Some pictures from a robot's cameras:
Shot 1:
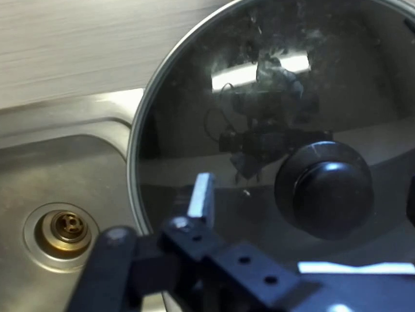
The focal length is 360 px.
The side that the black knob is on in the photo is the right.
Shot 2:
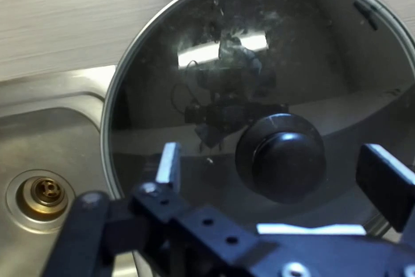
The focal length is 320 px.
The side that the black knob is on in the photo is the right.
